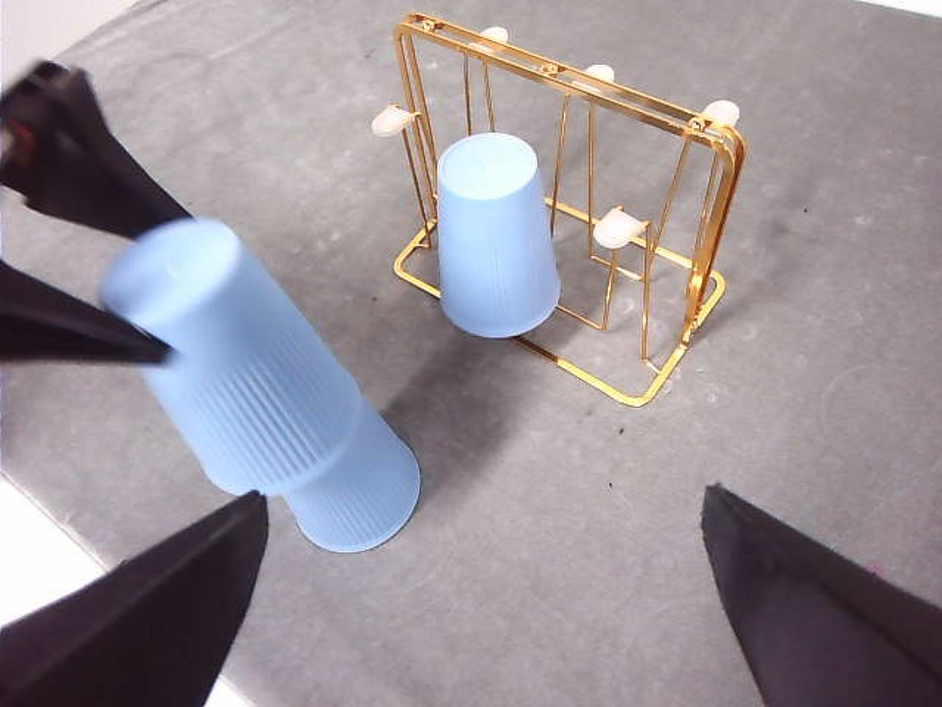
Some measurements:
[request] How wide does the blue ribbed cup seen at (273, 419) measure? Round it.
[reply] Around 3 in across.
